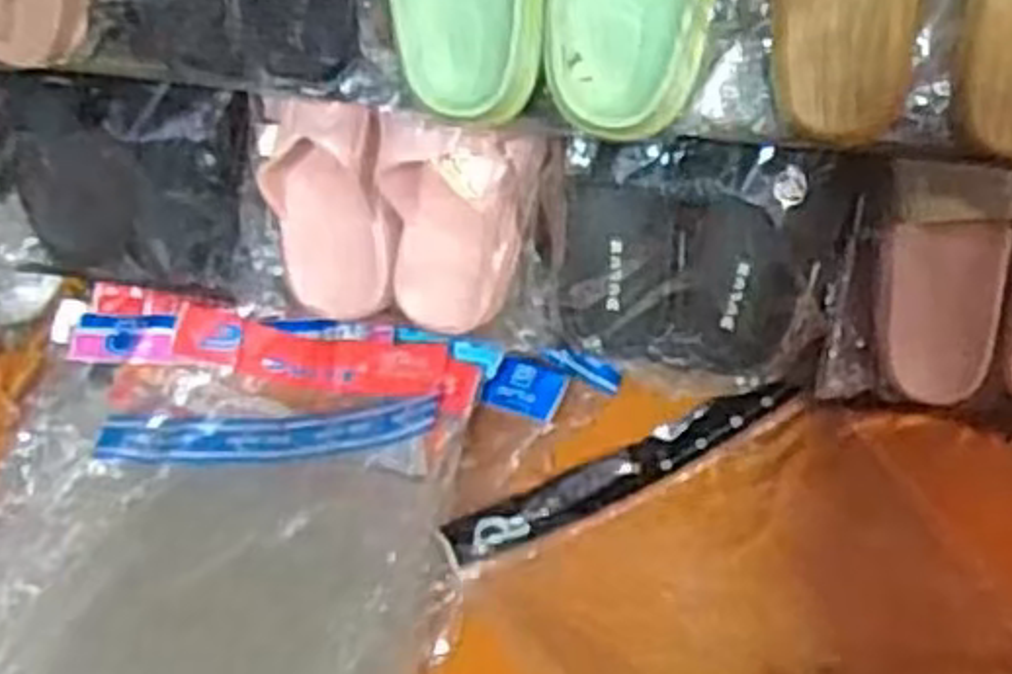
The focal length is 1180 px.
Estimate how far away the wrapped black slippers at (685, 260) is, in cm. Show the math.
Endpoints: (549, 241), (846, 241)
Physical size ≈ 20.4 cm
Apparent size = 846 − 549 = 297 px
Distance from the camera = focal length × physical size ÷ apparent size = 1180 × 20.4 ÷ 297 = 81.1 cm
